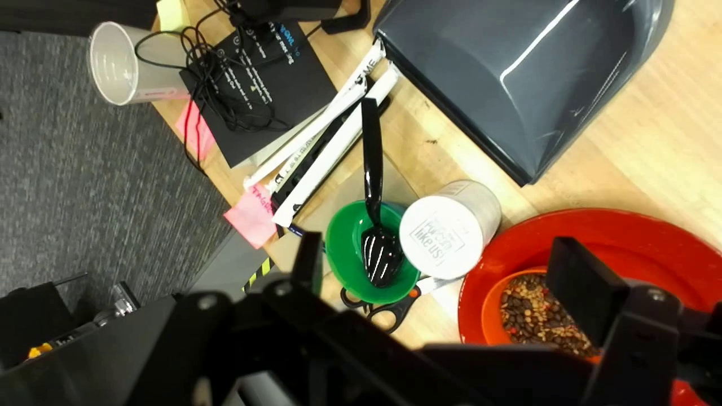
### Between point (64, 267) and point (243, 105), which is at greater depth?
Probably point (64, 267).

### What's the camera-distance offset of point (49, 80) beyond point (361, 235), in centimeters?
by 202.6cm

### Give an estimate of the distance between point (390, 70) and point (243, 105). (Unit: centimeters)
About 20.6cm, straight-line.

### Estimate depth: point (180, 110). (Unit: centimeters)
Its depth is about 63.5cm.

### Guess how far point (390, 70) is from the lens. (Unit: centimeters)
The depth is 42.6cm.

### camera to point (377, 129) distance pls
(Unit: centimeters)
Looks like 39.6cm.

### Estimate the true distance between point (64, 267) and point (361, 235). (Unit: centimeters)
About 338.8cm apart.

